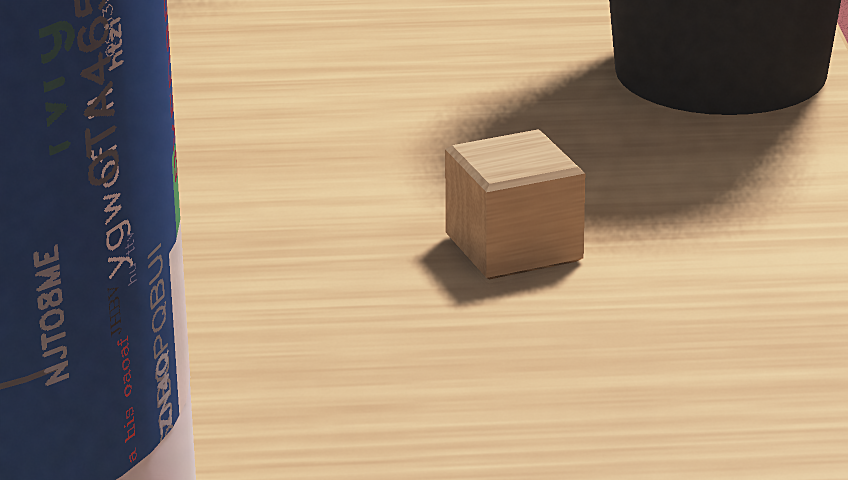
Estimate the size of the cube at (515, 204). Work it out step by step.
Actual size ≈ 2.9 cm
Opposite edges: (503, 136), (527, 270)
Size in pixels = √((527 − 503)² + (270 − 136)²) = 136 px
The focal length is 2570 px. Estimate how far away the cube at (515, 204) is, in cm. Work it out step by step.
Distance = focal length × actual size / size in pixels = 2570 × 2.9 / 136 = 54.8 cm
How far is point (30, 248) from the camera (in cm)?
35.9
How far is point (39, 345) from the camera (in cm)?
36.6
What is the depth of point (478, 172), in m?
0.519
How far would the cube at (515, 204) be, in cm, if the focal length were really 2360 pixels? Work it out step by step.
Distance = focal length × actual size / size in pixels = 2360 × 2.9 / 136 = 50.3 cm
